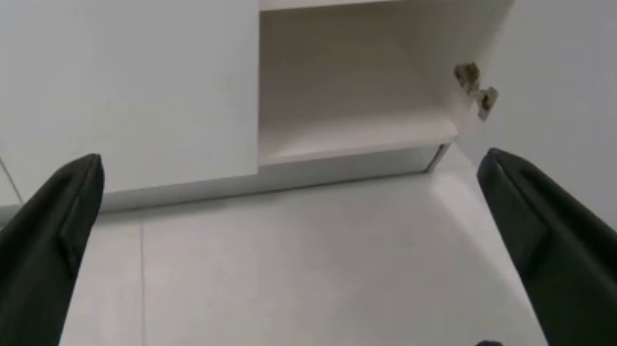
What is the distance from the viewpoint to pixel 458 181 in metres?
1.014

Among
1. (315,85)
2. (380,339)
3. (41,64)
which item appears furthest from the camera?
(315,85)

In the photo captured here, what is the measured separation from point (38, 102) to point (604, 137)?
0.731 m

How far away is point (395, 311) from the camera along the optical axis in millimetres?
803

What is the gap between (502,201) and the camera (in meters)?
0.122

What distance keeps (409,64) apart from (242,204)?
44.5 centimetres

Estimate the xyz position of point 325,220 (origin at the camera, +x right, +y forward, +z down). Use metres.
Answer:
(0.031, 0.917, 0.090)

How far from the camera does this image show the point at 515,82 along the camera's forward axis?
2.543 ft

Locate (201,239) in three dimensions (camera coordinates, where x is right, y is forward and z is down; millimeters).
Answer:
(-191, 865, 119)

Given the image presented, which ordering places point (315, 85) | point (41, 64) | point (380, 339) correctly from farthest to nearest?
point (315, 85) > point (380, 339) > point (41, 64)

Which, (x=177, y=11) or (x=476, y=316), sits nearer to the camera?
(x=177, y=11)

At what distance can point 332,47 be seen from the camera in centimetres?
106.9

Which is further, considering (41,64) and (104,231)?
(104,231)

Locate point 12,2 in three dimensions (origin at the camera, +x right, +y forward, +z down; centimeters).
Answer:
(-33.7, 54.4, -19.6)

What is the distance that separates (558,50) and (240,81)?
42.6 centimetres

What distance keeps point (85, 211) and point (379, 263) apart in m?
0.789

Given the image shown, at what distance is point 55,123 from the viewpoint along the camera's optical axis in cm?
66.5

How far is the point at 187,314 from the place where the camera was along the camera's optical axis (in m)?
0.763

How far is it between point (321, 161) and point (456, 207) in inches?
10.76

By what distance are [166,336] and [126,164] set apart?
27.3 cm

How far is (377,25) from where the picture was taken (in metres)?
1.136

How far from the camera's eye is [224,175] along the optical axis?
817 mm

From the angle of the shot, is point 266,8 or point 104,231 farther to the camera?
point 104,231
